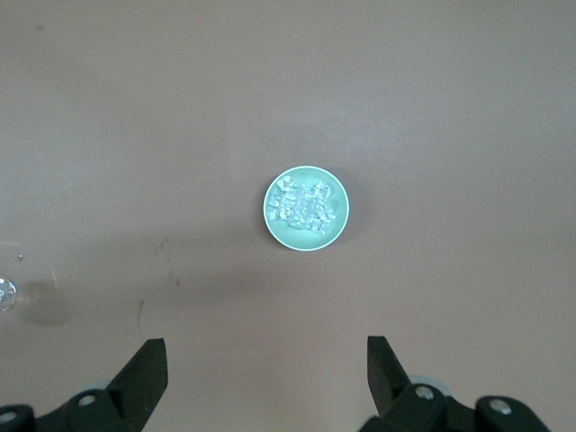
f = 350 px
Horizontally, the bowl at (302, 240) is offset from the gripper to the right.
Along the tool axis, the bowl sits beyond the tool tip by 41 cm.
